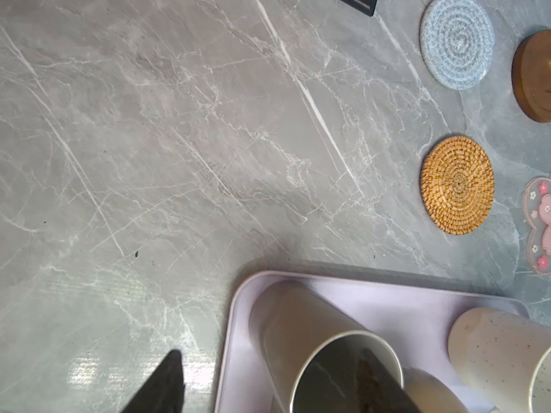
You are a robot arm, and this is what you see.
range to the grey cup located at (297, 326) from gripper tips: 0.13m
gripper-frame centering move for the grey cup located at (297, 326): right: 0.02m, down: 0.09m
